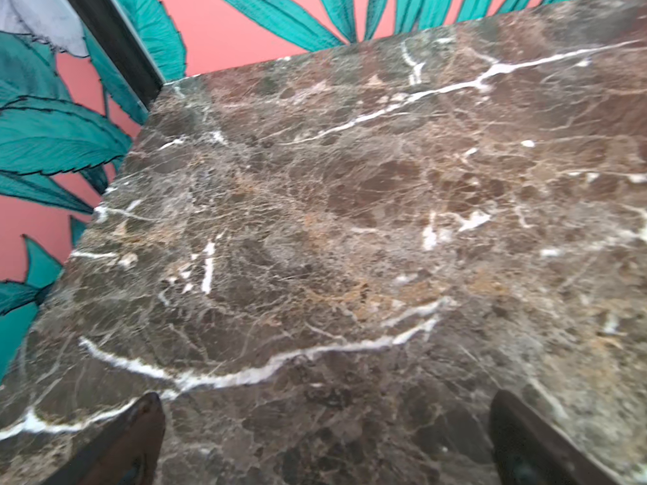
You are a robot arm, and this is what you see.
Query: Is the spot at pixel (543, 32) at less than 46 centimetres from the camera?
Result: Yes.
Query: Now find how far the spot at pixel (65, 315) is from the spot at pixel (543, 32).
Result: 43.6 centimetres.
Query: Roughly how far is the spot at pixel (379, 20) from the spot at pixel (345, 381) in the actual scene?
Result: 35.4 centimetres.
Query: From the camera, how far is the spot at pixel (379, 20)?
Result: 35.6 centimetres.
